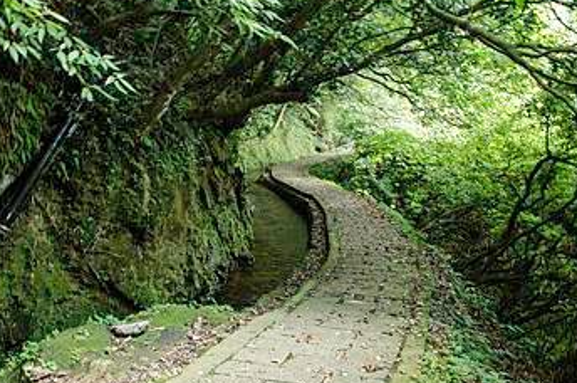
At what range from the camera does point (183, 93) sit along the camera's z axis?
10658 millimetres

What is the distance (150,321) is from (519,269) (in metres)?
6.42

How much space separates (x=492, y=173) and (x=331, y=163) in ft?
48.9

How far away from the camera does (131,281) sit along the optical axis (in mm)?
9057

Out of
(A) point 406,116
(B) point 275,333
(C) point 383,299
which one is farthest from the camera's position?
(A) point 406,116

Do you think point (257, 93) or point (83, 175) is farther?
point (257, 93)

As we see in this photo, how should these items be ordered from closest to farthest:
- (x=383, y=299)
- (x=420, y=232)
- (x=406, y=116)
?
1. (x=383, y=299)
2. (x=420, y=232)
3. (x=406, y=116)

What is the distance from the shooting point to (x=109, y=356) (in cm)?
581

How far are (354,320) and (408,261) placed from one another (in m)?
4.04

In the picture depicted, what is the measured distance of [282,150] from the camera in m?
32.3

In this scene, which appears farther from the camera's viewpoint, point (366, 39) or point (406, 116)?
point (406, 116)

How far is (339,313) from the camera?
25.3ft

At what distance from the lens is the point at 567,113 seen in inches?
375

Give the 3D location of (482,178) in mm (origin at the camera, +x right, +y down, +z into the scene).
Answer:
(3456, -215, 13635)

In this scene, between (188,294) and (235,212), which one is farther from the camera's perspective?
(235,212)

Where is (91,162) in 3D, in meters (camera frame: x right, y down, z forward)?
(-2.34, -0.35, 8.71)

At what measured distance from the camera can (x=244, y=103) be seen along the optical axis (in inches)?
462

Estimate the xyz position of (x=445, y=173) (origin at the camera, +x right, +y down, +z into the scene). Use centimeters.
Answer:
(361, -40, 1754)

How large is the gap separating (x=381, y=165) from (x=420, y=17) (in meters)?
12.2

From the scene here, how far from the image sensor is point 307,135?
35.4 m

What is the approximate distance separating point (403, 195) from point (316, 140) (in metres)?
16.2

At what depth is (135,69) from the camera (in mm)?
8412

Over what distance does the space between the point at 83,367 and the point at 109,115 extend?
4.04 metres
